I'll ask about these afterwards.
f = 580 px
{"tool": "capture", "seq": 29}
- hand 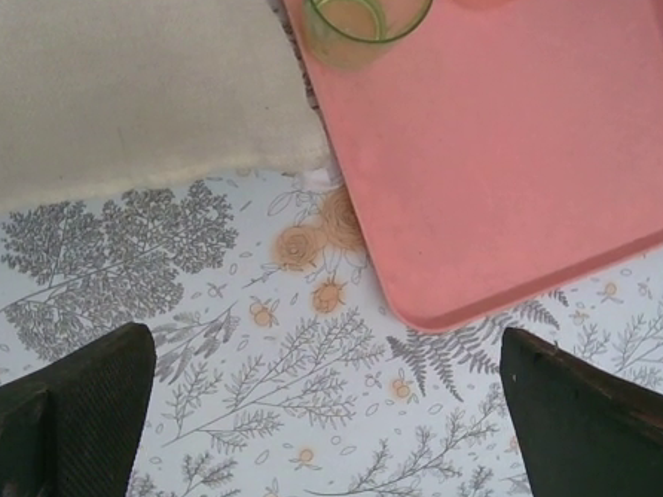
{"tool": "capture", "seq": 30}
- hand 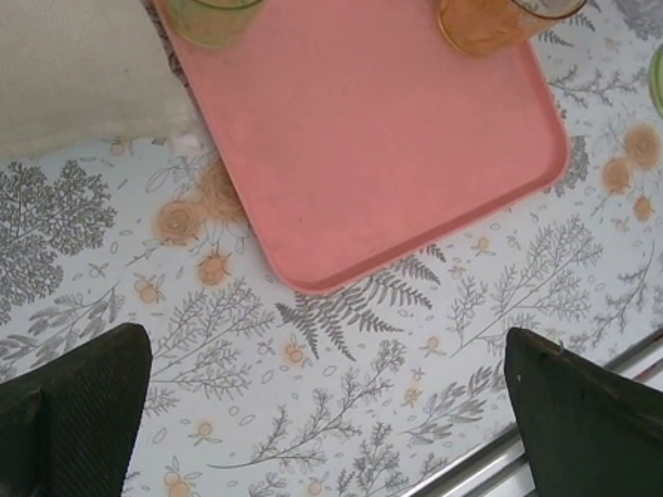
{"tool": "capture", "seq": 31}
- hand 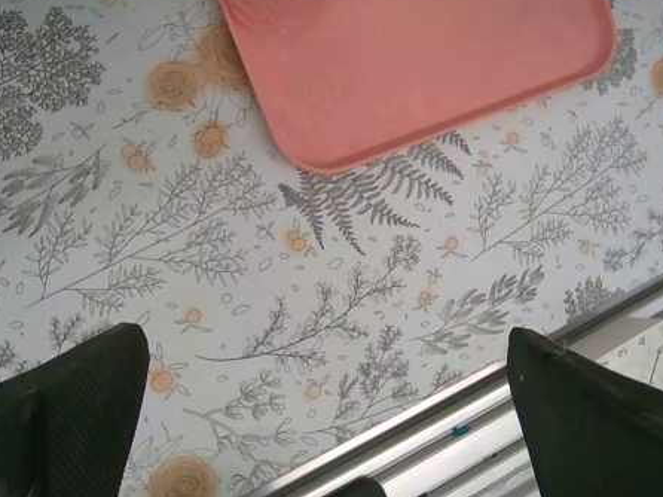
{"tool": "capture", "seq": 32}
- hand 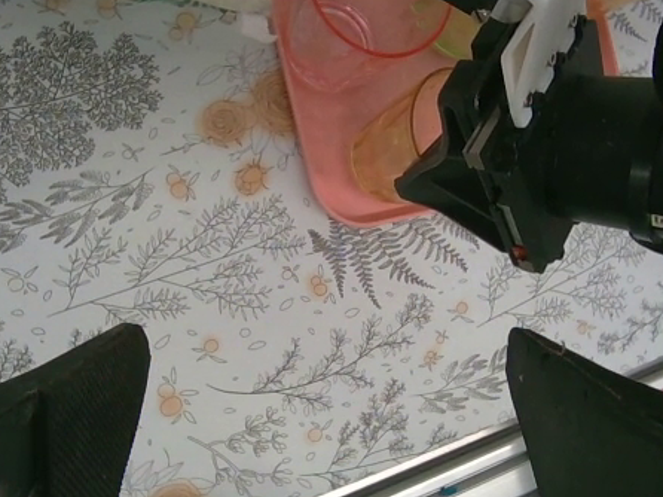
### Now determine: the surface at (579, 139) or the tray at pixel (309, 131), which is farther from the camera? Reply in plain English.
The tray at pixel (309, 131) is further away.

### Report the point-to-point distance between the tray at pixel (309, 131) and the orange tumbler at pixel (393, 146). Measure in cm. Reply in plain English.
5.9 cm or so.

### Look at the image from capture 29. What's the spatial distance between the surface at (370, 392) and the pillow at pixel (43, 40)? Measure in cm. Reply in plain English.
About 28.3 cm apart.

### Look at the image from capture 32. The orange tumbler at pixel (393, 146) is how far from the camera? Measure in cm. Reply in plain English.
36.1 cm from the camera.

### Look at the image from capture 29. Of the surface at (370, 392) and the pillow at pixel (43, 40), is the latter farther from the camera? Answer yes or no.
No

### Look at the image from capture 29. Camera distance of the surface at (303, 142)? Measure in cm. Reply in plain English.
Close to 31.8 cm.

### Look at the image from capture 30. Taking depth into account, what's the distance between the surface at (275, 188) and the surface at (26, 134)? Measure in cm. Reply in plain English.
Roughly 16.6 cm.

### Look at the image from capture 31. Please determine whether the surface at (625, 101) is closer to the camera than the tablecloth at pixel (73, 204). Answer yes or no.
No

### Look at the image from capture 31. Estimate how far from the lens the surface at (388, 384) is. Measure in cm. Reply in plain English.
38.2 cm.

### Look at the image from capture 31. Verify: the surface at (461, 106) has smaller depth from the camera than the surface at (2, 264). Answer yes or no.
No

